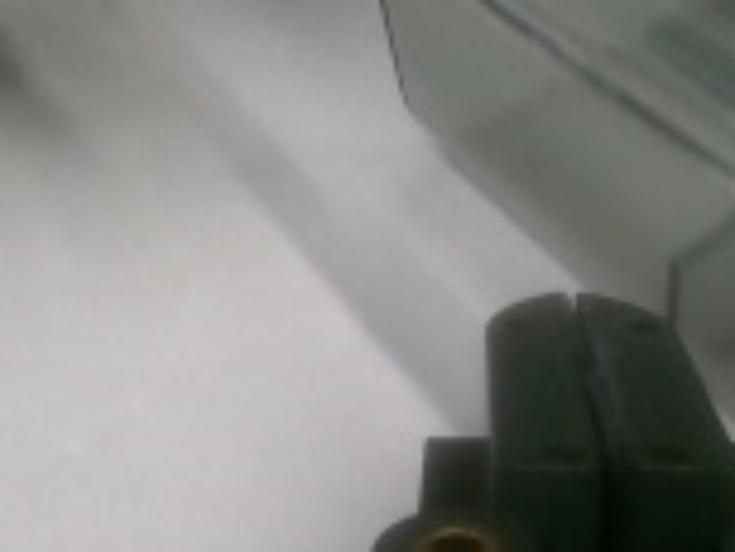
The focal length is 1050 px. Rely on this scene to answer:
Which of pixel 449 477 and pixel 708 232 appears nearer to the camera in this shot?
pixel 449 477

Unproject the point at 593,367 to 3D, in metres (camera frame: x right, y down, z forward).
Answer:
(0.020, 0.008, 0.089)

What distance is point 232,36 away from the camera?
20.6 centimetres

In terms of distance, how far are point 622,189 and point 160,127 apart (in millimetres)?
98

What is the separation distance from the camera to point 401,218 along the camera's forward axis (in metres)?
0.165

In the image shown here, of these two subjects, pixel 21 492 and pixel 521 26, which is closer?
pixel 521 26

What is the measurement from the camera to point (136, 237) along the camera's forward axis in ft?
0.566

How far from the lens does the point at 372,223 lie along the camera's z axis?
0.165 metres

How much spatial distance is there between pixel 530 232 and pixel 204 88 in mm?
72

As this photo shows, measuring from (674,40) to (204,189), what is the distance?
0.084m

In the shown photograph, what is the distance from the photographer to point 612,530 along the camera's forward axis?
0.074 meters

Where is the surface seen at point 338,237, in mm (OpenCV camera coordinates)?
(-4, -6, 164)

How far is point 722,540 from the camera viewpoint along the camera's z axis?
68 millimetres

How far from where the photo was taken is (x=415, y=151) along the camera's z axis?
175 millimetres

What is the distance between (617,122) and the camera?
0.361 feet

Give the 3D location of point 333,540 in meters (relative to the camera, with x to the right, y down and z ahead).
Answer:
(-0.004, 0.033, 0.129)

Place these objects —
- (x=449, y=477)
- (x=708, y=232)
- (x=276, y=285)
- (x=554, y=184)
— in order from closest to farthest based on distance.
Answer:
(x=449, y=477)
(x=708, y=232)
(x=554, y=184)
(x=276, y=285)

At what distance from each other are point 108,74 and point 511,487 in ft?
0.492

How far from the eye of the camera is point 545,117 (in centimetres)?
12.5

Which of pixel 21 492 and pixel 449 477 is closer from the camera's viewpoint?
pixel 449 477

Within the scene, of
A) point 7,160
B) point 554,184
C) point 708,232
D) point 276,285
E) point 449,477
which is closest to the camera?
point 449,477

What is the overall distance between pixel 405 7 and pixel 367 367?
0.161 ft
